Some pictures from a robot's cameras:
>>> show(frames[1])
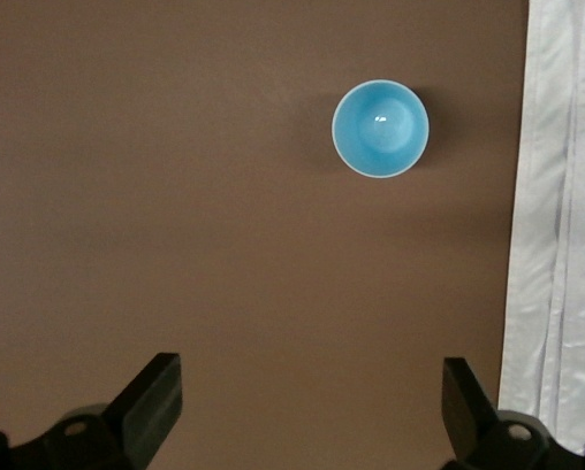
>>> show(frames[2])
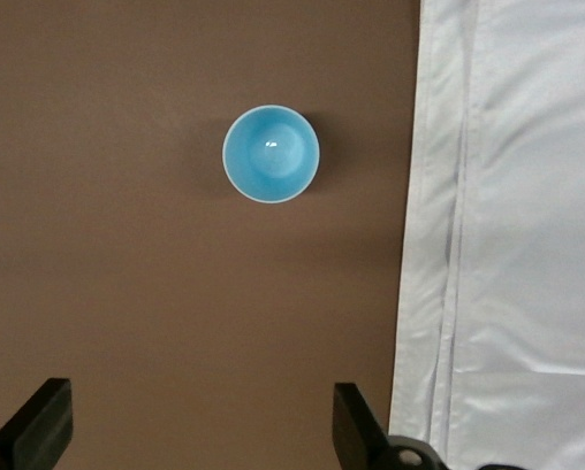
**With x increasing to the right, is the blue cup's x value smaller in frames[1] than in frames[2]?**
no

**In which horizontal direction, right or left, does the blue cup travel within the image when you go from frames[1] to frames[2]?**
left

